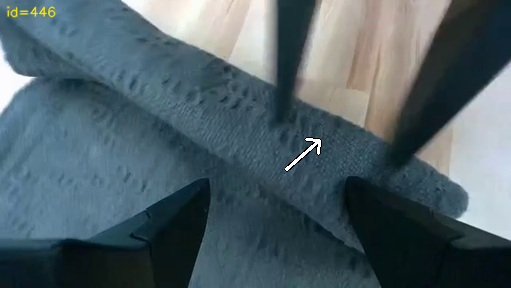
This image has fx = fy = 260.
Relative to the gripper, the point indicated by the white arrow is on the right.
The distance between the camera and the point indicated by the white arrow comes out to 10.8 cm.
